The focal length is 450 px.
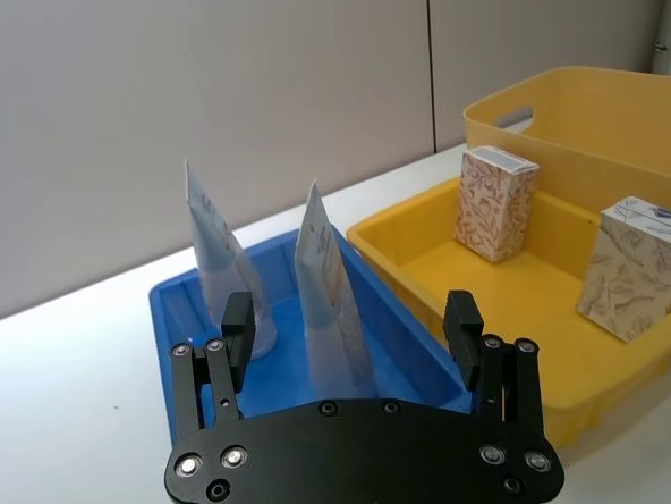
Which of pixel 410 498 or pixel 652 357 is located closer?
pixel 410 498

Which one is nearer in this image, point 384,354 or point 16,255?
point 384,354

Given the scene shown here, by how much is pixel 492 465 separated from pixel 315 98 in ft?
1.626

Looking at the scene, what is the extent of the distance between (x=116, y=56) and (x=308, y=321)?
32.1cm

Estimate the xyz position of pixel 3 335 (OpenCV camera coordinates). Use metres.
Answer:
(-0.328, 0.082, 0.435)

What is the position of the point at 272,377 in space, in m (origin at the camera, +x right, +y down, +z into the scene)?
(-0.051, 0.101, 0.360)

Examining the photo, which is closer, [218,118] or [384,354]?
[384,354]

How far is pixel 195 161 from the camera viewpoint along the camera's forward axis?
0.496 m

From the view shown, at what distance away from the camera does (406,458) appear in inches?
4.28

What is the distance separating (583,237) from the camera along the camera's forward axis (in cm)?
38.1

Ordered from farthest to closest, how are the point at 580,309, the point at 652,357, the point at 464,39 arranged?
the point at 464,39, the point at 580,309, the point at 652,357

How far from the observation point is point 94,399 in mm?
362

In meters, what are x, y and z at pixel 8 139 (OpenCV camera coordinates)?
(-0.292, -0.101, 0.393)

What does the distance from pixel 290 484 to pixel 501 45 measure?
2.247ft

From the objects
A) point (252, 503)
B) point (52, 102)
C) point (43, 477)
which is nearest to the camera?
point (252, 503)

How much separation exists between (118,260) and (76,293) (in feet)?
0.180

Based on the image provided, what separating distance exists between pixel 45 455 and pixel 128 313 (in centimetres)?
14.9

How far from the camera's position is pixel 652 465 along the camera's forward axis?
280mm

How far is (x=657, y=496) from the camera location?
0.266m

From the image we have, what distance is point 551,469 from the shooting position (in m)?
0.107

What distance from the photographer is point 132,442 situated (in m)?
0.327

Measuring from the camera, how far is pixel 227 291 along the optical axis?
34.2cm

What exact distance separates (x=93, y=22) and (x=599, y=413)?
50.2 centimetres
